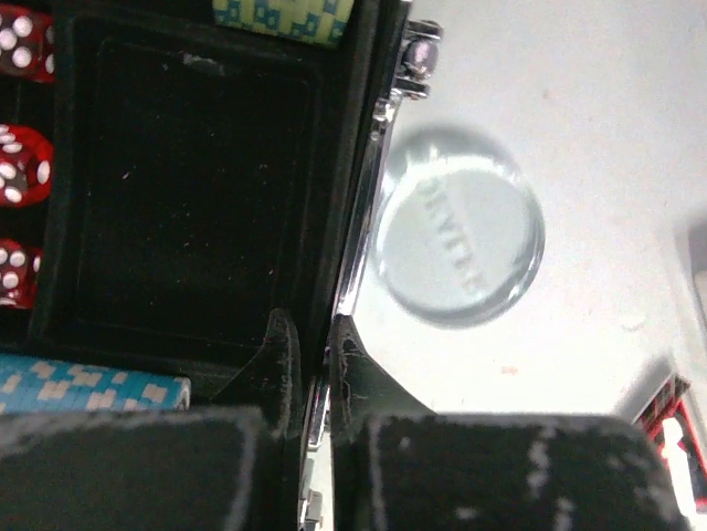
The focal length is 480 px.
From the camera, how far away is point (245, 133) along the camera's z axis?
0.490 feet

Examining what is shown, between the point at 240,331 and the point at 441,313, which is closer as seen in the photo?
the point at 240,331

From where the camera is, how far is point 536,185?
0.182m

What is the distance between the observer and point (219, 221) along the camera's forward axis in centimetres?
15.3

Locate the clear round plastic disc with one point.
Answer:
(458, 238)

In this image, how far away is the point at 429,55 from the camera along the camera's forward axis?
14.1 centimetres

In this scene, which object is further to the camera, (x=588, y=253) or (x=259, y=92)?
(x=588, y=253)

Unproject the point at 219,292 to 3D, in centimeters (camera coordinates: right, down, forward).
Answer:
(-4.5, 0.9, 15.5)

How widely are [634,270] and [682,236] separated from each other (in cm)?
2.4

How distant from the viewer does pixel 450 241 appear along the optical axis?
0.586 feet

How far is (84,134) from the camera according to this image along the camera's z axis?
142 millimetres

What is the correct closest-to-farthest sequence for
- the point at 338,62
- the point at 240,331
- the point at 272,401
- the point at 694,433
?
the point at 272,401 < the point at 338,62 < the point at 240,331 < the point at 694,433

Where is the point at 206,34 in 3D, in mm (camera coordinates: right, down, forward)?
(-43, -67, 136)

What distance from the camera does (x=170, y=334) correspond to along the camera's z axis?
0.155 metres

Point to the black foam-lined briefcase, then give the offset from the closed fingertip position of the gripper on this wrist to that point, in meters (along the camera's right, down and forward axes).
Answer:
(188, 188), offset (-0.043, -0.043, 0.001)

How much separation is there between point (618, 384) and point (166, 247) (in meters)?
0.190

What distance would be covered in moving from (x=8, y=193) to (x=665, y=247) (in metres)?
0.236

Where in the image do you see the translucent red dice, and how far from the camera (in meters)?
(8, 164), 0.131 meters

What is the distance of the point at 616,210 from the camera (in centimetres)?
18.9

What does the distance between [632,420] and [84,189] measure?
235 mm
